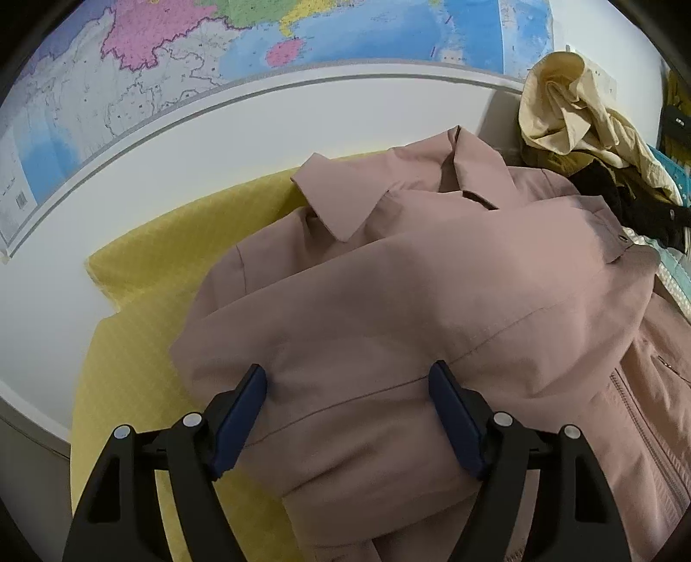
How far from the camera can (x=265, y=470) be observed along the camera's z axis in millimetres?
95

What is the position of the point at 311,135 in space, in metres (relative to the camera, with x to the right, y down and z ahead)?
(-0.035, -0.166, 0.236)

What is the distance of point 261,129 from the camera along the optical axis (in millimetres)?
218

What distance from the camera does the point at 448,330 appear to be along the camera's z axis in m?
0.11

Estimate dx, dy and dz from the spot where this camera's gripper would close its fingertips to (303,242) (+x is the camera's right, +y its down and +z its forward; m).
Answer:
(-0.028, -0.071, 0.045)

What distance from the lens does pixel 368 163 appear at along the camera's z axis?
232 millimetres

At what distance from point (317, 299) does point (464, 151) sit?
229mm

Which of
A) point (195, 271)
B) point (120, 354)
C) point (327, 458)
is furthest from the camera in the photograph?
point (195, 271)

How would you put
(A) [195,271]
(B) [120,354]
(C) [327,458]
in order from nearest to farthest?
(C) [327,458]
(B) [120,354]
(A) [195,271]

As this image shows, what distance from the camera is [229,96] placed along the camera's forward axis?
0.18 m

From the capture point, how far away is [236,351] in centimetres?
11.9

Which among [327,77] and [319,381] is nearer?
[319,381]

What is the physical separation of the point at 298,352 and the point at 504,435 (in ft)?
0.29

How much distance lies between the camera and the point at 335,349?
0.381ft

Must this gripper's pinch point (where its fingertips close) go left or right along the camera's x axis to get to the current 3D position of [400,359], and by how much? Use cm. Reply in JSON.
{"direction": "right", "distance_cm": 2.4}

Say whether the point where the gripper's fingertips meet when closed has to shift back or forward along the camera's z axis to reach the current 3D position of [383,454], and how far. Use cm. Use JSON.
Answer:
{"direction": "back", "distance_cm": 4.1}

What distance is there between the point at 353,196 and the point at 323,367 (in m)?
0.11

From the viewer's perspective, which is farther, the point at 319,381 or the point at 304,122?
the point at 304,122

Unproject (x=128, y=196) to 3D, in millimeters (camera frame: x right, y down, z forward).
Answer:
(-248, -114, 211)

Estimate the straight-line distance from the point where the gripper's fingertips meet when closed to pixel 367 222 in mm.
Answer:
93

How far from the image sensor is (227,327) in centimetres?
12.8

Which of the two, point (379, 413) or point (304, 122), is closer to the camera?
point (379, 413)

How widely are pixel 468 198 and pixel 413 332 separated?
0.528ft

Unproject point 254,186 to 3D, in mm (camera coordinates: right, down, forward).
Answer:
(-94, -113, 246)

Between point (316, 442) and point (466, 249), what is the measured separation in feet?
0.39

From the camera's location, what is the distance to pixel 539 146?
21.3cm

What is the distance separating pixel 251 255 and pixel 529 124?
32.9cm
